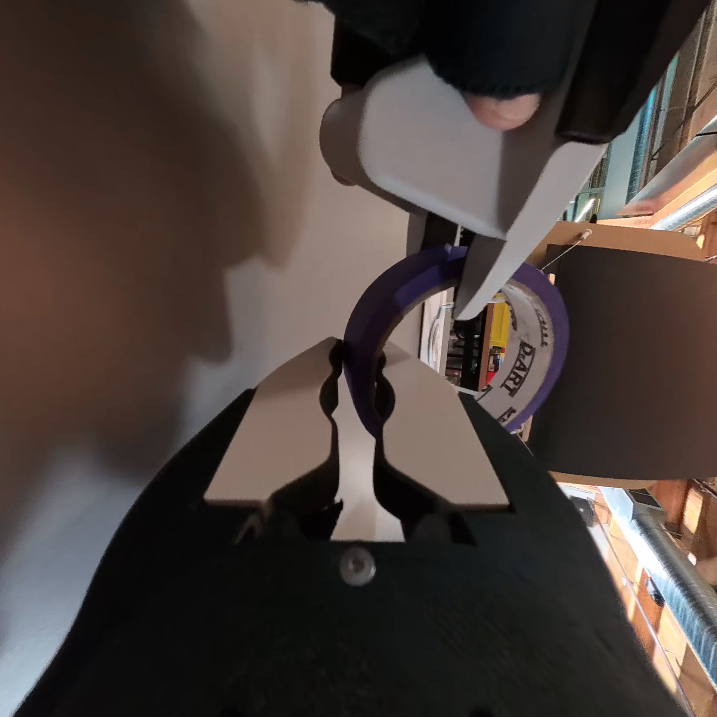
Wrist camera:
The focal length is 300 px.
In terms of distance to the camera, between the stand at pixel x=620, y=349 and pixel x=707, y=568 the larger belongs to pixel x=707, y=568.
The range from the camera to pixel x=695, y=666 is 337.9 centimeters.
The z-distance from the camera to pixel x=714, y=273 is 38.1 centimeters.
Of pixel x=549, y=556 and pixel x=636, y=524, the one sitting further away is pixel x=636, y=524.
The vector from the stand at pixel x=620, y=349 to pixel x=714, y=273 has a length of 15.2 centimeters.
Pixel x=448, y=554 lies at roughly 5.2 centimeters from the camera.
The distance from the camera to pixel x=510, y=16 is 5.6 centimeters.
